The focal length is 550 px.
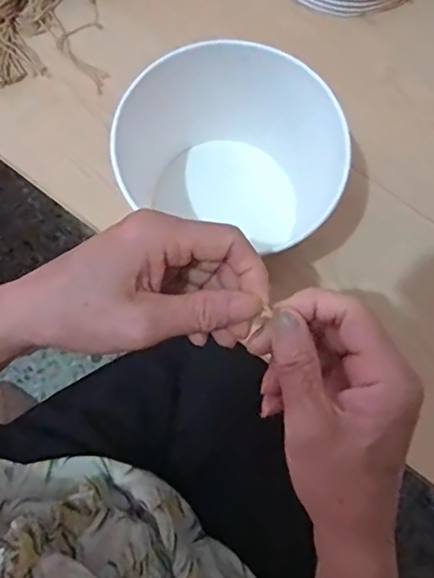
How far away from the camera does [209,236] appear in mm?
294

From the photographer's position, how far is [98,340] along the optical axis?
0.283 m

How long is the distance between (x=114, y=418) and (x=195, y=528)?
0.422ft

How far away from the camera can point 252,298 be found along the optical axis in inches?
11.98

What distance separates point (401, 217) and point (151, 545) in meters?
0.342

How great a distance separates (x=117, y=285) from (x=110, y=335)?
0.086 ft

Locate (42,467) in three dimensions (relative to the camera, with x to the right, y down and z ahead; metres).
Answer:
(-0.137, 0.137, 0.444)

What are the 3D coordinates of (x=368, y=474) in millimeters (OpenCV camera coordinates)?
(72, 87, 268)

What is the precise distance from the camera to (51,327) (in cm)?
27.9

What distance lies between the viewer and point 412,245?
0.494 metres

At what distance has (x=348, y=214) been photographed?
494 millimetres

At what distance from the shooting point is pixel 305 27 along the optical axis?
546 millimetres

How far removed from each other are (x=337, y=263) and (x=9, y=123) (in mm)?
345

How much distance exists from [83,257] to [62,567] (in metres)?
0.202

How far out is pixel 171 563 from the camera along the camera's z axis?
40.1cm

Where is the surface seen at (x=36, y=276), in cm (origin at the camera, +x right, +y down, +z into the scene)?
(-9.3, -0.8, 28.4)

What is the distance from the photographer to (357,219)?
1.622 ft

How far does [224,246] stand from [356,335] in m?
0.083
